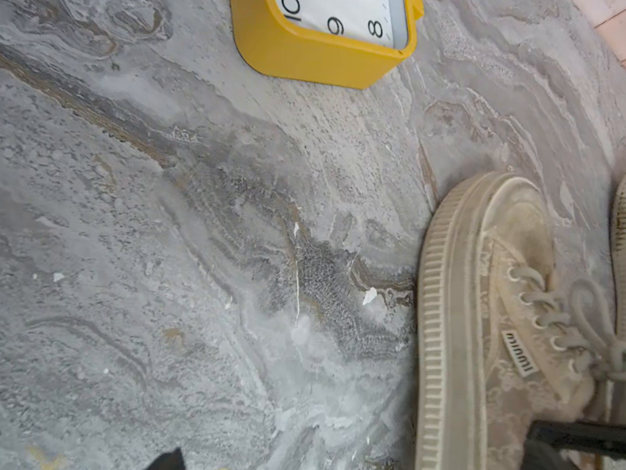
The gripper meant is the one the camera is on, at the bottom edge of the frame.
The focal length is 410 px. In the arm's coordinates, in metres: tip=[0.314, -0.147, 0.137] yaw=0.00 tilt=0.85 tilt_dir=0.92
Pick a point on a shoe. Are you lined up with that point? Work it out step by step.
Shoe: pixel (471, 364)
Spot straight below the gripper: (204, 385)
Error right in the image ≈ 0.122 m
Error up in the image ≈ 0.005 m
Image right, in the arm's axes = (cos(yaw), sin(yaw)) = (cos(0.00), sin(0.00)) = (1.000, 0.000)
Image up, in the arm's axes = (-sin(yaw), cos(yaw)) = (0.000, 1.000)
Move = error right × image right + error up × image up = 0.122 × (1.000, 0.000) + 0.005 × (0.000, 1.000) = (0.122, 0.005) m
Goal = tip + move = (0.314, -0.147) + (0.122, 0.005) = (0.436, -0.142) m
Length of the move = √(0.122² + 0.005²) = 0.122 m
Lined up (within 0.02 m)? 0.122 ≥ 0.02, so no
